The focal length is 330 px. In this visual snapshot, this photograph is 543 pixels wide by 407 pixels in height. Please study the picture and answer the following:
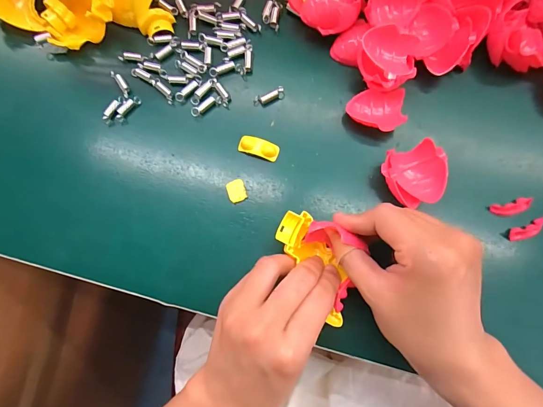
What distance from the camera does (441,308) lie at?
0.569 ft

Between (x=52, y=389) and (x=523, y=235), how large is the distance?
57.1cm

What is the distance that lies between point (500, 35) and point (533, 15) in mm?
43

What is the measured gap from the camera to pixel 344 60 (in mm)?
285

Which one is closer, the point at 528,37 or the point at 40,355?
the point at 528,37

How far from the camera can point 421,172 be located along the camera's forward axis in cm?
24.9

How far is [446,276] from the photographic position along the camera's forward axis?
0.561 ft

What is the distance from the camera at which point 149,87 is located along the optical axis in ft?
0.949

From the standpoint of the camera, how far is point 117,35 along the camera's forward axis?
1.025ft

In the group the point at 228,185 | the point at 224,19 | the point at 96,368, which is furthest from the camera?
the point at 96,368

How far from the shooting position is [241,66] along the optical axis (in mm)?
288

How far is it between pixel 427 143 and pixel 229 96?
0.163 meters

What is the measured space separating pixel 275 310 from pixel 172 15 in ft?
0.888

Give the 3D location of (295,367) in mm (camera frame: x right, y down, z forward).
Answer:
(13, 92, 187)

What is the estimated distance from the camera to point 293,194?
0.268 metres

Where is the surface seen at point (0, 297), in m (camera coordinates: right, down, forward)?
(-0.268, 0.093, 0.328)

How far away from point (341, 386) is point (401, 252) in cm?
20.2

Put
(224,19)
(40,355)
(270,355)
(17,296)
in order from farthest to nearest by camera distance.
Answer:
(40,355)
(17,296)
(224,19)
(270,355)

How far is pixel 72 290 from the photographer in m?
0.450

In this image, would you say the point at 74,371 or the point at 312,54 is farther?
the point at 74,371

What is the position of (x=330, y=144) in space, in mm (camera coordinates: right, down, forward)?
(49, -49, 275)

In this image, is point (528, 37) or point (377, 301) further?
point (528, 37)
